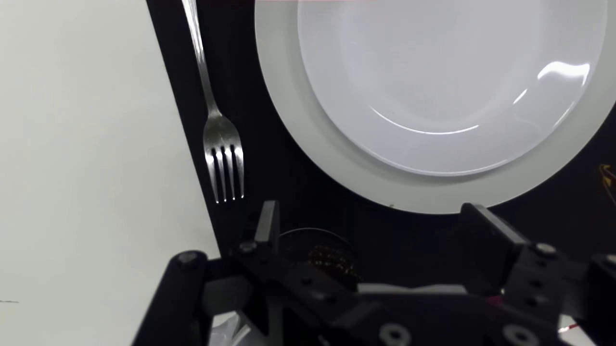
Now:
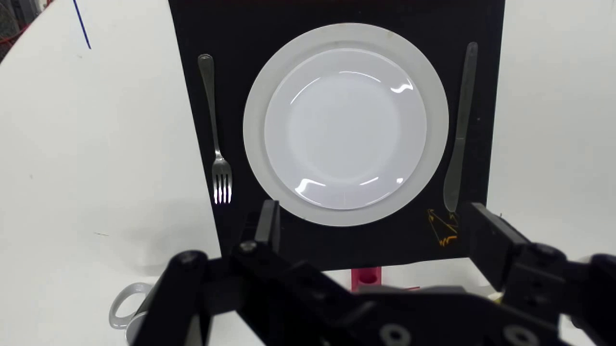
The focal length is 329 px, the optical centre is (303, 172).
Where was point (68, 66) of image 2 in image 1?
out of view
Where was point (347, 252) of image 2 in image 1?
[466, 268]
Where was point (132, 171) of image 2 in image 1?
[52, 165]
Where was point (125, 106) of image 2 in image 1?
[30, 39]
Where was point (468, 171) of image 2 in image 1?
out of view
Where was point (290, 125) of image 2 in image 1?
[342, 29]
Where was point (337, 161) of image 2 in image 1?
[434, 89]
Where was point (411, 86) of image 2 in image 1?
out of view
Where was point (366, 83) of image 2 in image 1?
out of view
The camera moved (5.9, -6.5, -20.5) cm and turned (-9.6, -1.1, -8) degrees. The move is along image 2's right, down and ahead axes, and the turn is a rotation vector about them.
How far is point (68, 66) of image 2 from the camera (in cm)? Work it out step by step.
Match in image 1: out of view, so can't triangulate
Depth ≈ 38.9 cm
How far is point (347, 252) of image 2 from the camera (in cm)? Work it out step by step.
Match in image 1: (466, 268)
Lens distortion: small
Without the rotation = (466, 268) rotated by (9.6, 1.1, 8) degrees = (457, 232)
Parallax in x = 457 - 347 = 110 px
Pixels from centre = 457 - 303 = 154 px
Depth = (focal length × move right - pixels from centre × move ahead) / parallax = (329 × 5.9 - 154 × (-20.5)) / 110 = (1941.1 - (-3157)) / 110 = 5098.1 / 110 = 46.3 cm
